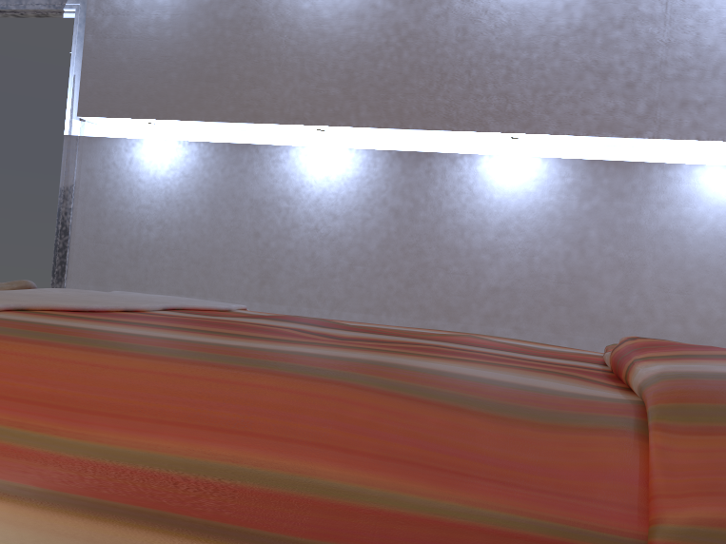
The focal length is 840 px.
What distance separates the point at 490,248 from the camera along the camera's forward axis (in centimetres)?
410

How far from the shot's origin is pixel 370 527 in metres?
1.03

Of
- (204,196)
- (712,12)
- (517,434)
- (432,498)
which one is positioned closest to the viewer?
(432,498)

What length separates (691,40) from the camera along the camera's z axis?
3.70 meters

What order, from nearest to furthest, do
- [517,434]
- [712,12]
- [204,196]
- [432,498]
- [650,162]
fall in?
[432,498] < [517,434] < [712,12] < [650,162] < [204,196]

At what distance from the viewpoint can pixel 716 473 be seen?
956 millimetres

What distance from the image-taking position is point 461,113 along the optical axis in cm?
394

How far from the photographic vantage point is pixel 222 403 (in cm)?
116

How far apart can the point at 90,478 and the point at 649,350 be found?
999 mm

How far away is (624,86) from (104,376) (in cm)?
312

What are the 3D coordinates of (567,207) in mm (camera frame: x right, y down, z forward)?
(963, -302, 4020)

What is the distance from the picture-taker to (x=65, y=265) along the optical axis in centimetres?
469

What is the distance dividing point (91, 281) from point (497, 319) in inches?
88.1

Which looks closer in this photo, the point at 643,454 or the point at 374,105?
the point at 643,454

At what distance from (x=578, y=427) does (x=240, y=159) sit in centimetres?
357

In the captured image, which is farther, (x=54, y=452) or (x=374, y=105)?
(x=374, y=105)

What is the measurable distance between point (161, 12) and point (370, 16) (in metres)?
1.12

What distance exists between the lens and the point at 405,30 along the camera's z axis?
13.2 ft

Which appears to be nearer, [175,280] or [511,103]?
[511,103]

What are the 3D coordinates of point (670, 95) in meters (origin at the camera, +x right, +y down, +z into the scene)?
(1.33, -0.76, 3.71)

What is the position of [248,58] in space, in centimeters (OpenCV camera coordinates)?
(-57, -106, 423)

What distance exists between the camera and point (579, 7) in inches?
151

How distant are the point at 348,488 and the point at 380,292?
3.19 metres
